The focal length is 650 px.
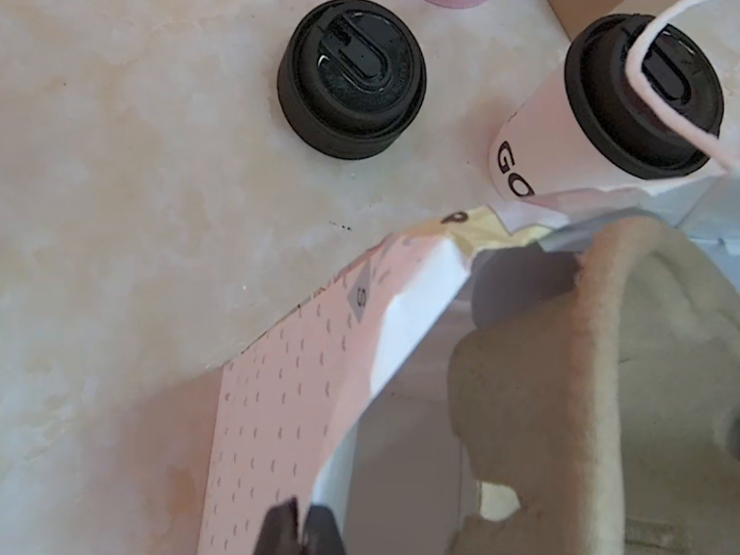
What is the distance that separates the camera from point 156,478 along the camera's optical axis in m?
0.331

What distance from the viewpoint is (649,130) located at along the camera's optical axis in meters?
0.330

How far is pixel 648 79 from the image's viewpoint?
34.0 cm

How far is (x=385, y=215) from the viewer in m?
0.407

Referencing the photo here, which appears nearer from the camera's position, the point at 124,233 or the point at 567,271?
the point at 567,271

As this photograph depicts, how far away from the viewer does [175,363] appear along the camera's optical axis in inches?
13.54

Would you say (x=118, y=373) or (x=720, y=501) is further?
(x=118, y=373)

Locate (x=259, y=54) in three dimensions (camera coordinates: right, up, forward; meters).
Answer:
(-0.072, 0.135, 0.397)

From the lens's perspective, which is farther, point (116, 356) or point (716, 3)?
point (716, 3)

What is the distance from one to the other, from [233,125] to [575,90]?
0.637ft

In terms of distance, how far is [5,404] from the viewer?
1.018 ft

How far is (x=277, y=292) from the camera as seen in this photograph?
372 millimetres

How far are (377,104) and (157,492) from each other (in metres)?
0.227

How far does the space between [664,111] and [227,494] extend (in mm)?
261

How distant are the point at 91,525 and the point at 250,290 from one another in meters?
0.132

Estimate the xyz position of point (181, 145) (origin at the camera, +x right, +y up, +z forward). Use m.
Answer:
(-0.113, 0.073, 0.367)

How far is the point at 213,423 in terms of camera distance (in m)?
0.345

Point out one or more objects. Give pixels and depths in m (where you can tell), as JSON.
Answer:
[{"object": "takeout coffee", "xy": [537, 145], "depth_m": 0.383}, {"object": "bag", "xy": [266, 400]}, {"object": "loose black lid", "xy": [350, 79], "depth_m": 0.369}]
